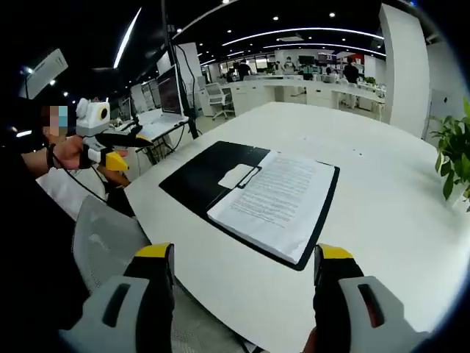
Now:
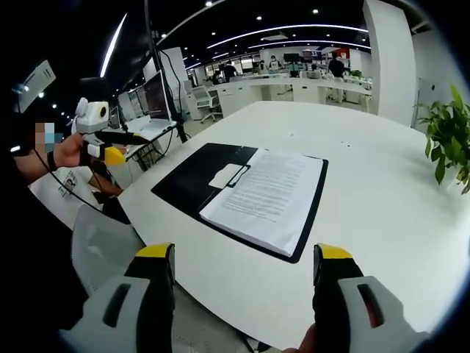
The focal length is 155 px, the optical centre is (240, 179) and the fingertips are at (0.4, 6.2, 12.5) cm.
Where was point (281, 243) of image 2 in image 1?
[288, 249]
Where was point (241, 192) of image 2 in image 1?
[251, 194]
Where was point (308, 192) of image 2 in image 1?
[318, 199]
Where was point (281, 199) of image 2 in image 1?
[291, 204]
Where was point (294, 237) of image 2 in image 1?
[302, 245]
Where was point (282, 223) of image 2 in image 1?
[290, 230]
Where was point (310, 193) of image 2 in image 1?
[320, 200]
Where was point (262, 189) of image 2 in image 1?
[272, 192]
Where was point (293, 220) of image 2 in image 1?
[301, 227]
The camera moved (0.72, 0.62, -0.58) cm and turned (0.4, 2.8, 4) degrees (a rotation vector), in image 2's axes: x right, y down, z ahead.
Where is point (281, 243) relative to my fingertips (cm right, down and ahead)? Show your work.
Same point in image 1: (288, 249)
Lens distortion: too large to triangulate
Estimated depth ≈ 24.6 cm
Right of the camera ≈ 7.0 cm
Down from the camera ≈ 11.0 cm
From the fingertips = (right, down, depth) - fingertips = (7.0, 11.0, 24.6) - (0.4, 6.2, 12.5) = (6.6, 4.8, 12.1) cm
Between the fingers? no
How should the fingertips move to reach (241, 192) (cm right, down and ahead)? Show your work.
Same point in image 1: (251, 194)
Lens distortion: small
Without the rotation = (251, 194) rotated by (-0.4, -2.8, -4) degrees = (244, 195)
Shift in x = 244 - 241 = 3 px, too small to triangulate
Estimated depth ≈ 36.7 cm
Right of the camera = (x - centre x) × depth / focal length = (241 - 240) × 36.7 / 155 = 0.2 cm
Down from the camera = (y - centre y) × depth / focal length = (192 - 179) × 36.7 / 155 = 3.1 cm
From the fingertips = (right, down, depth) - fingertips = (0.2, 3.1, 36.7) - (0.4, 6.2, 12.5) = (-0.2, -3.1, 24.2) cm
Between the fingers? no
